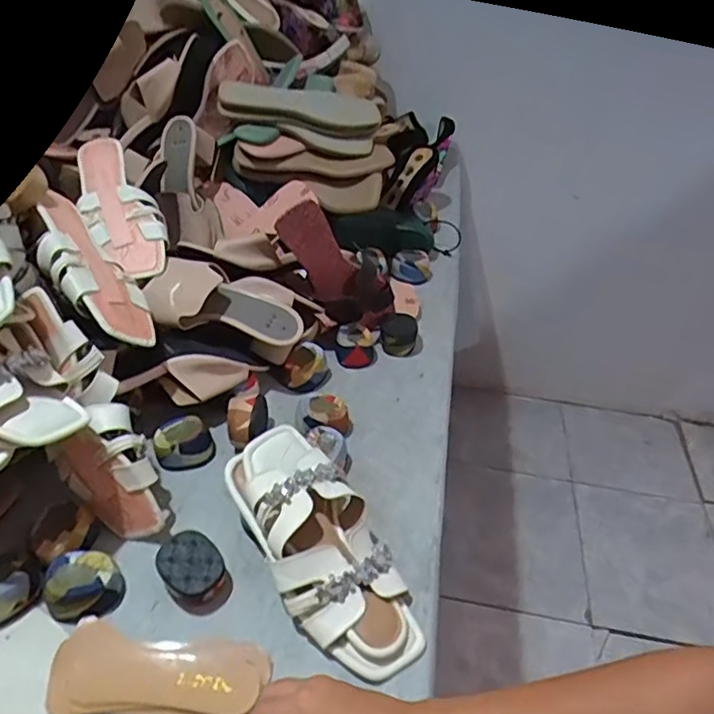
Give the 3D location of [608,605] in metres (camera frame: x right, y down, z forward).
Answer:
(0.591, 0.585, 1.377)

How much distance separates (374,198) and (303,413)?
14.06 inches

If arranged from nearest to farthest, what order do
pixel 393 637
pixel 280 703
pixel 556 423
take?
pixel 280 703 < pixel 393 637 < pixel 556 423

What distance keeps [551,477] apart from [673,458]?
1.236 feet

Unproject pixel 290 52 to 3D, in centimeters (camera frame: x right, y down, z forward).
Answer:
(-9.9, -45.7, 87.8)

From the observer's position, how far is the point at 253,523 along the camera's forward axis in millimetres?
547

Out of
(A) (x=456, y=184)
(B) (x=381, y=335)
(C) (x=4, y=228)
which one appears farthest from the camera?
(A) (x=456, y=184)

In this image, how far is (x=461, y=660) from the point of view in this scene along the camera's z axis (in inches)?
49.08

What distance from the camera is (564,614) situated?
1.351 metres

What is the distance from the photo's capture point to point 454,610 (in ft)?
4.225

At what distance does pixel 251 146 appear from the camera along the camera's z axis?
82.9 centimetres

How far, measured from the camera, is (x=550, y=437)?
169.3 cm

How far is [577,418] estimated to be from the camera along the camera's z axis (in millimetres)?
1753

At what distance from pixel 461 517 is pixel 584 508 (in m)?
0.351

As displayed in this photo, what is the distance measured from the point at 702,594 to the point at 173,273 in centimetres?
140.2

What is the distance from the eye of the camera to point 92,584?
510mm

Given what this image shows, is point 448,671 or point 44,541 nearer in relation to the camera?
point 44,541

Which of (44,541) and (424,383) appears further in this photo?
(424,383)

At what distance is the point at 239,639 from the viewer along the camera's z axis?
507 millimetres

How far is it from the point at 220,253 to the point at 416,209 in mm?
461

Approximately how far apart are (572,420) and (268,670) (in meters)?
1.451

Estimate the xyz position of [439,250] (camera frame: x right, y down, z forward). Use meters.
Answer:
(0.141, -0.181, 0.993)
